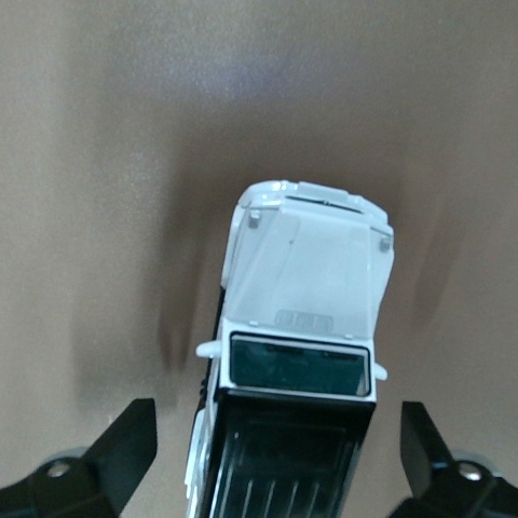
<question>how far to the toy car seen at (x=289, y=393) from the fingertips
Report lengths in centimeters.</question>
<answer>5.9 centimeters</answer>
